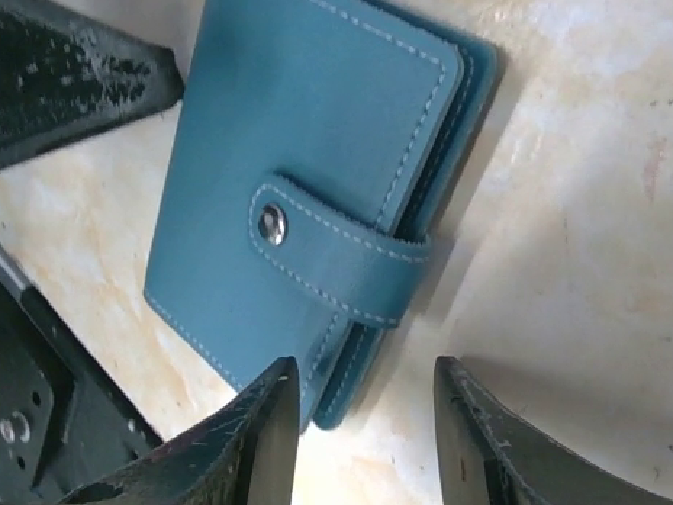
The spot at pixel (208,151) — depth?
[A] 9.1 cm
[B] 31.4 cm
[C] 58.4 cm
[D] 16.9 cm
[D] 16.9 cm
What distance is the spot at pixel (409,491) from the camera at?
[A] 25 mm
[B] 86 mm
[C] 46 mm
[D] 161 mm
[D] 161 mm
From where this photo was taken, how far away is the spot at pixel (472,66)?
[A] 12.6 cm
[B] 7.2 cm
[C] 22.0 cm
[A] 12.6 cm
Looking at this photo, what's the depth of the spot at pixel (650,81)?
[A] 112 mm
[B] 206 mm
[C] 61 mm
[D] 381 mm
[A] 112 mm
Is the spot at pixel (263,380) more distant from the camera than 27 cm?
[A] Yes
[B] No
[B] No
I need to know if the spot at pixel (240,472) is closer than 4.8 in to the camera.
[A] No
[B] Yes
[B] Yes
